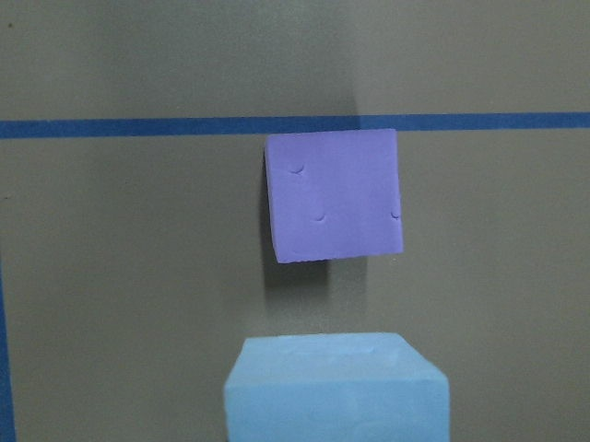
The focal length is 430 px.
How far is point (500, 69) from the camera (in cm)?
26.4
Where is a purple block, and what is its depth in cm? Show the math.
Position in the image: (333, 180)
Opposite edges: (269, 199), (398, 191)
Apparent span = √((398 − 269)² + (199 − 191)²) = 129 px
Real span ≈ 6.2 cm
Distance from the camera = focal length × real span ÷ apparent span = 430 × 6.2 ÷ 129 = 20.7 cm
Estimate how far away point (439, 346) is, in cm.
27.6
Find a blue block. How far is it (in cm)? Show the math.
Position in the image: (351, 387)
Opposite edges: (225, 387), (448, 387)
Apparent span = 448 − 225 = 223 px
Real span ≈ 6.6 cm
Distance from the camera = focal length × real span ÷ apparent span = 430 × 6.6 ÷ 223 = 12.7 cm
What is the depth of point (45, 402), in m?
0.25
